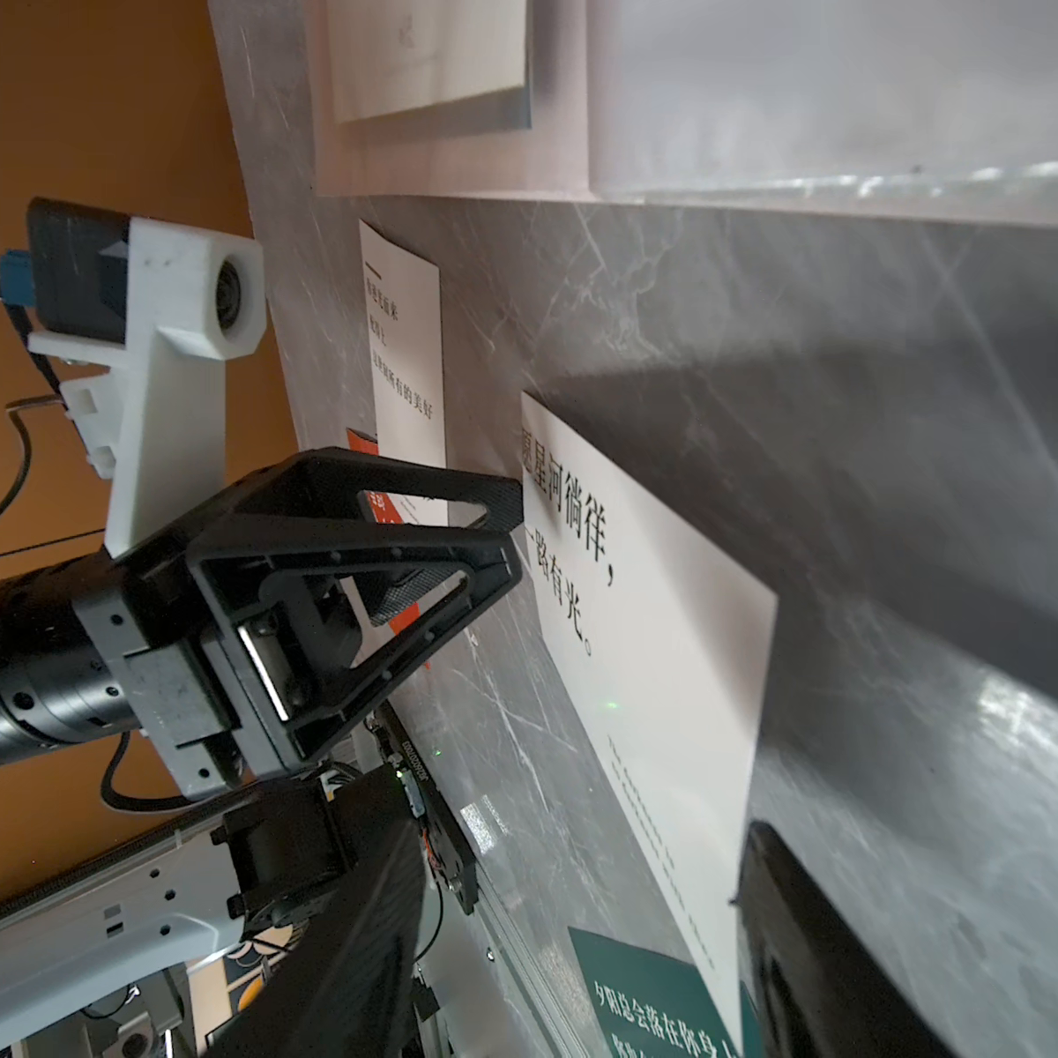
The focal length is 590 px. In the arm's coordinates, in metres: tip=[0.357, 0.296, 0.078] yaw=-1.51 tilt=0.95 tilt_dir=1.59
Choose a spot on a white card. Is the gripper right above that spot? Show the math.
White card: pixel (404, 280)
Where the gripper would land: (825, 690)
Offset right in the picture ≈ -0.215 m
Offset up in the picture ≈ 0.065 m
Picture right, in the arm's axes = (cos(yaw), sin(yaw)) = (cos(-1.51), sin(-1.51)) = (0.061, -0.998)
Picture up, in the arm's axes = (-sin(yaw), cos(yaw)) = (0.998, 0.061)
Move = offset right × picture right + offset up × picture up = -0.215 × (0.061, -0.998) + 0.065 × (0.998, 0.061) = (0.052, 0.219) m
Target = tip + move = (0.357, 0.296) + (0.052, 0.219) = (0.409, 0.515) m
Distance to move = √(0.052² + 0.219²) = 0.225 m
Lined up (within 0.02 m)? 0.225 ≥ 0.02, so no
